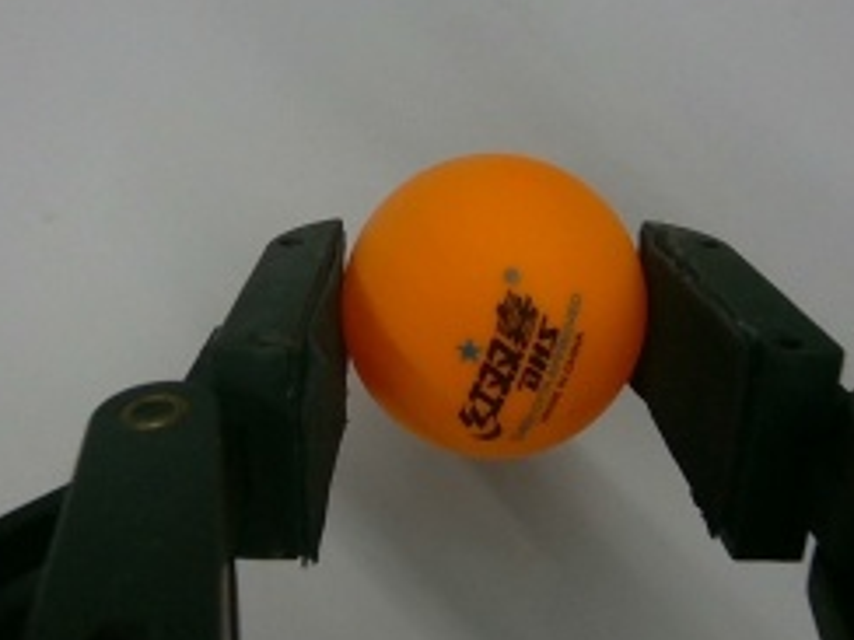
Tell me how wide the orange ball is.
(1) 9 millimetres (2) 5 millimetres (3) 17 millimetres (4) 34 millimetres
(4)
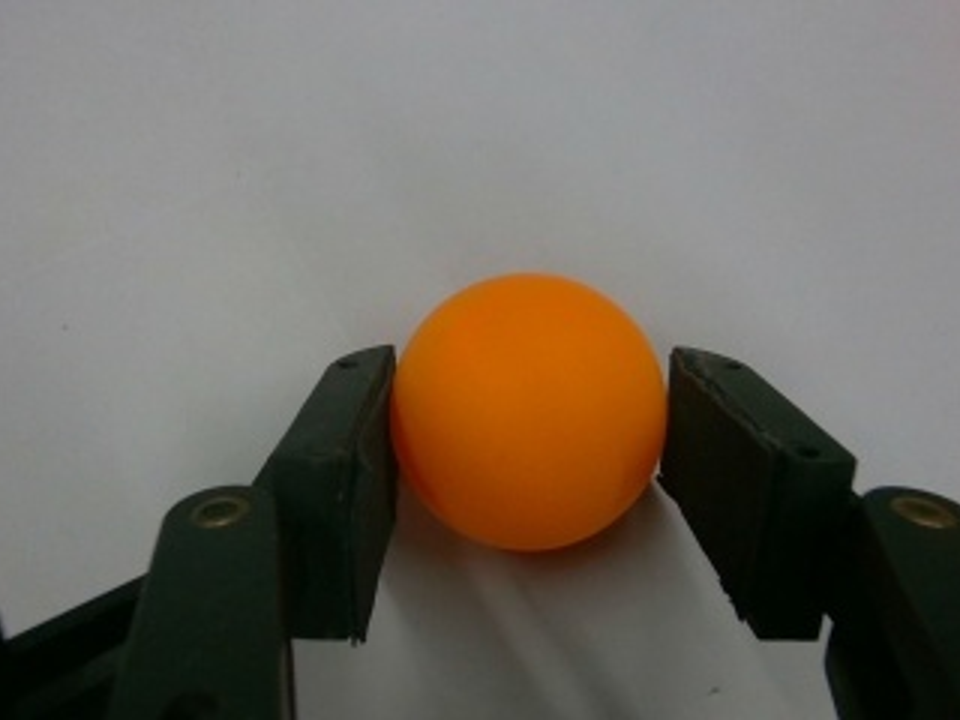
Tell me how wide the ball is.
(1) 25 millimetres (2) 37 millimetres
(2)
